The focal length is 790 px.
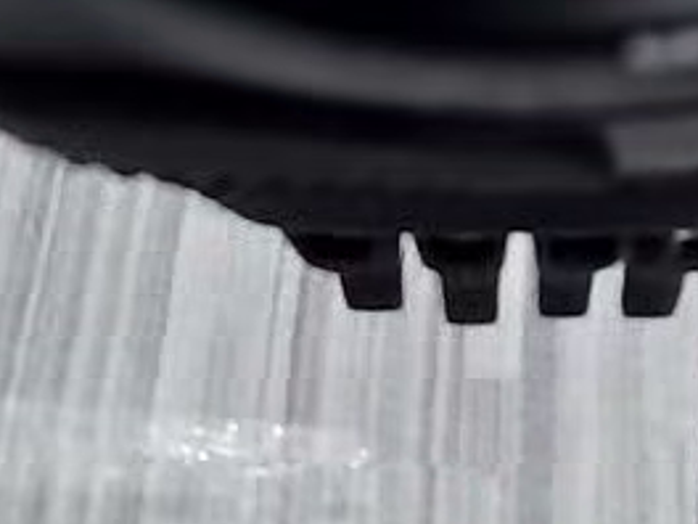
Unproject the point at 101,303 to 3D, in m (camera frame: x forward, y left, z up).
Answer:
(0.673, 0.188, -0.037)

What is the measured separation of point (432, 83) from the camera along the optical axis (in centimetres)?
5.0

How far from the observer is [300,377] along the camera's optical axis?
2.128 feet

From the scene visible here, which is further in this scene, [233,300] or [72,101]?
[233,300]

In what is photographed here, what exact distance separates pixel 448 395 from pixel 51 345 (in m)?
0.305

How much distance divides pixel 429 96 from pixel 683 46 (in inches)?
0.61

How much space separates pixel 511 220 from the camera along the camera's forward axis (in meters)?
0.068

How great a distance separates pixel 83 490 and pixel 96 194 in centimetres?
24.0

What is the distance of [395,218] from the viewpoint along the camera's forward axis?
0.066 metres

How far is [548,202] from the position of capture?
0.062 meters

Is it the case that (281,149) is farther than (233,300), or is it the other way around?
(233,300)

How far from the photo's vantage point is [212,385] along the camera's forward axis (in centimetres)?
64.6

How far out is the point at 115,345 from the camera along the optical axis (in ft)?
2.163

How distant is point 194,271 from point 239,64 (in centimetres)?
64.3

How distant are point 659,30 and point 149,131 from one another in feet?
0.109

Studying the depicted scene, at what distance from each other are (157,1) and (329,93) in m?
0.010

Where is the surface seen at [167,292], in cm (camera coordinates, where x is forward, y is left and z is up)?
(67.7, 14.0, -2.9)

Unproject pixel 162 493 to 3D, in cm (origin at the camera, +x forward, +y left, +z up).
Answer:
(61.2, 13.7, -17.5)

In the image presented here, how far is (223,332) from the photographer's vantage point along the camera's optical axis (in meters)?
0.663

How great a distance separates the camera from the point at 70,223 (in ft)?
2.294
